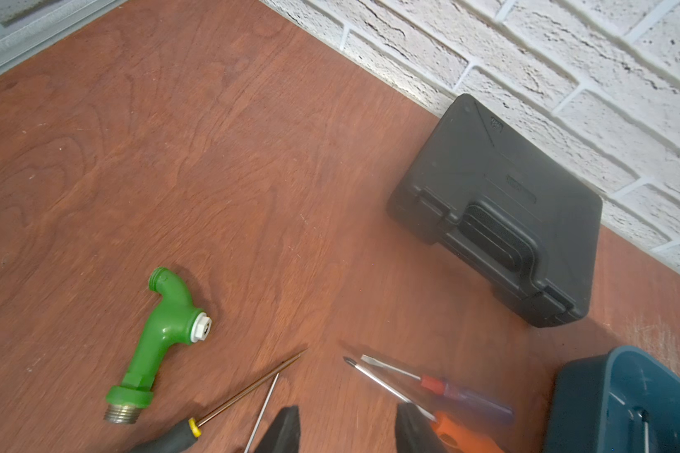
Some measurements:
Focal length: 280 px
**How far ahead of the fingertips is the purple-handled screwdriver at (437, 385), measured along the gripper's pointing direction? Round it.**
13 cm

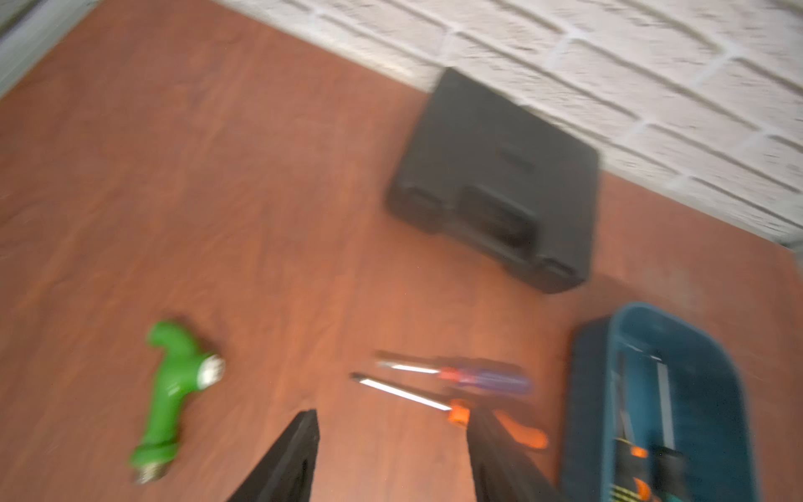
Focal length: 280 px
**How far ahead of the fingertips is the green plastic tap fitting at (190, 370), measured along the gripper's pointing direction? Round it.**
10 cm

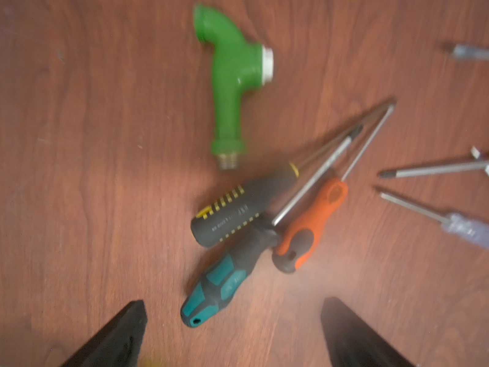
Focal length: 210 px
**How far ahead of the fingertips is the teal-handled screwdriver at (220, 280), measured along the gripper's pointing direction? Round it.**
5 cm

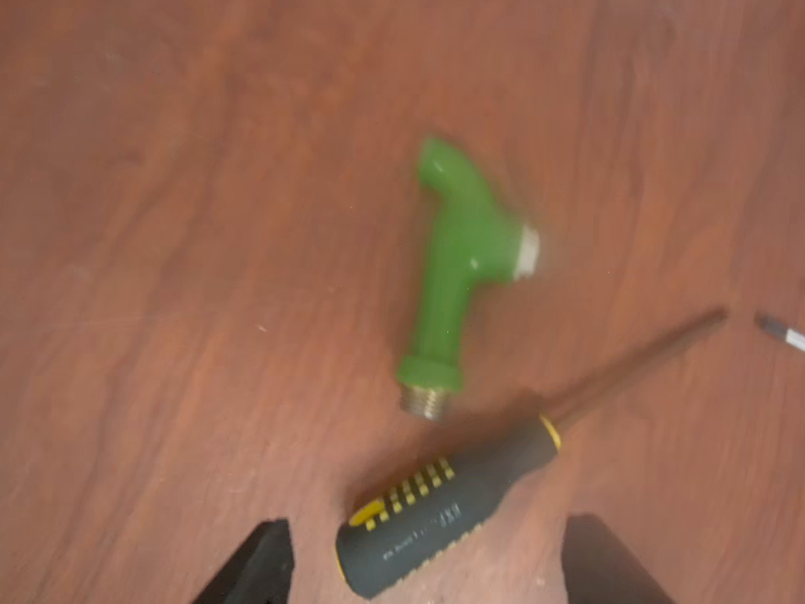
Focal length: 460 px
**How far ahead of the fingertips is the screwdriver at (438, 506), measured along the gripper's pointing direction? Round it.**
5 cm

